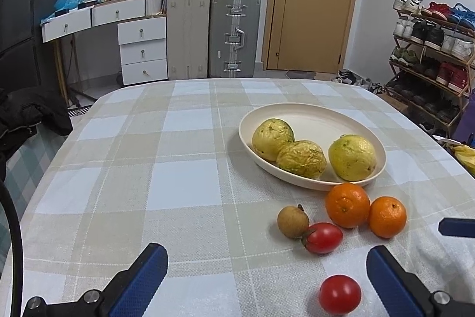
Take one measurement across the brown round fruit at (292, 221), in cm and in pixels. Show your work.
True size ~ 3.1 cm
Opposite edges: (281, 233), (303, 211)
Size in pixels = sqrt((303 - 281)**2 + (233 - 211)**2) = 31 px
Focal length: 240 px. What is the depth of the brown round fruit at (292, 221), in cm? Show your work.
Distance = focal length * true size / size in pixels = 240 * 3.1 / 31 = 24.0 cm
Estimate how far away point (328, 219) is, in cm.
27.1
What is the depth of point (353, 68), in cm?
275.8
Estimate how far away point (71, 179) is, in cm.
26.9
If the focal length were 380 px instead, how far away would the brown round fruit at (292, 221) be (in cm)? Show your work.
Distance = focal length * true size / size in pixels = 380 * 3.1 / 31 = 38.0 cm
